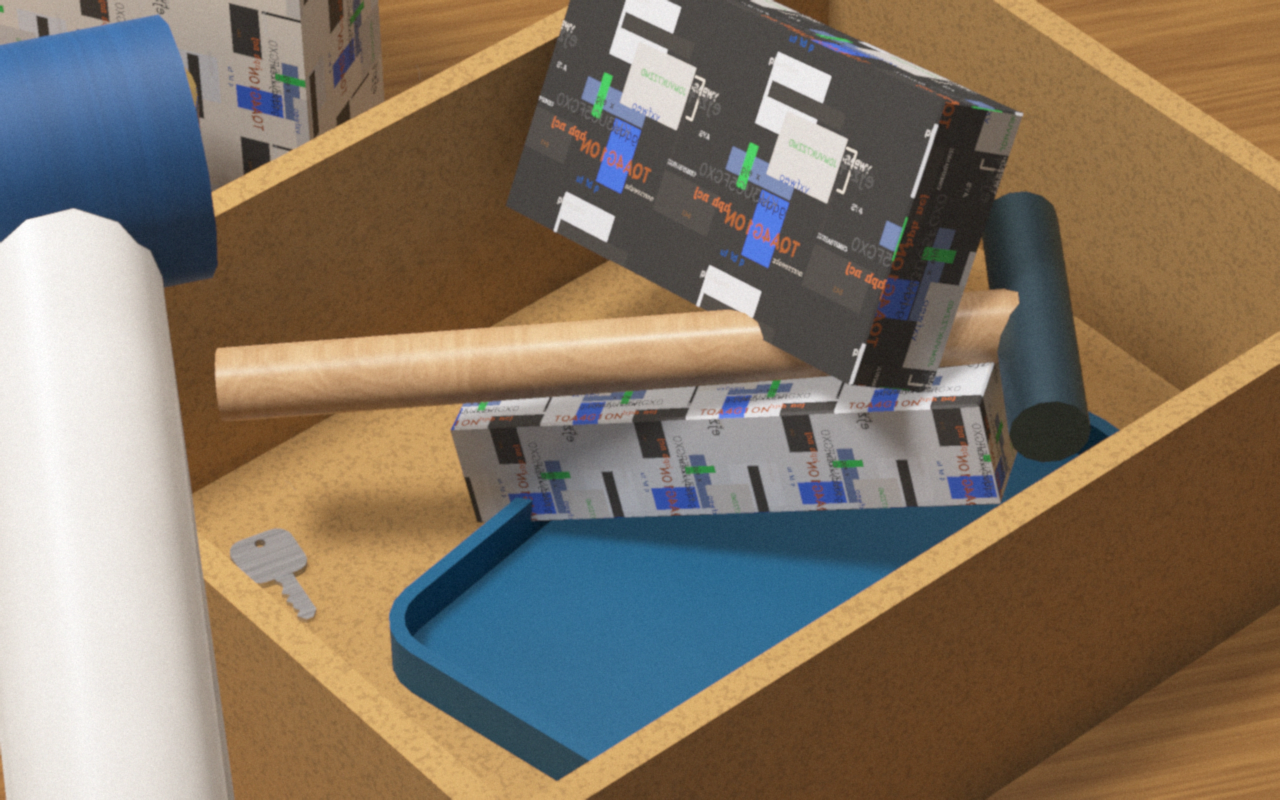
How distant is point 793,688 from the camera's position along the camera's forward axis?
1445 mm

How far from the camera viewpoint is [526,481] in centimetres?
163.3

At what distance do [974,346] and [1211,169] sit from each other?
11.7 centimetres

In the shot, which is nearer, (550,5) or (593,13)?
(593,13)

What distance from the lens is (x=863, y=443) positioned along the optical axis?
158.7 cm

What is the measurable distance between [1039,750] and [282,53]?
37.4 centimetres

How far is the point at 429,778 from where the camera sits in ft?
4.616

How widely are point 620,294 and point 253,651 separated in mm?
324

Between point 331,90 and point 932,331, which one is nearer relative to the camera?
point 932,331

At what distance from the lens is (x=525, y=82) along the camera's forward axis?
5.492 feet

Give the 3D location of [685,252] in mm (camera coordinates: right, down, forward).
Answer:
(16, -50, 1607)

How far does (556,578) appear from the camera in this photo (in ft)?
5.355

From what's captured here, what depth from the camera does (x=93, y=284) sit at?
1.111 metres

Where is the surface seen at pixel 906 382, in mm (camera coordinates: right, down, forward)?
(89, -6, 1567)

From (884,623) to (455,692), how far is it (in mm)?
183

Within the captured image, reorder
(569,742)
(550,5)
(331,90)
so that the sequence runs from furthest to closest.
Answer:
1. (550,5)
2. (331,90)
3. (569,742)

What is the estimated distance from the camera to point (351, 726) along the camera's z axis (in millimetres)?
1434
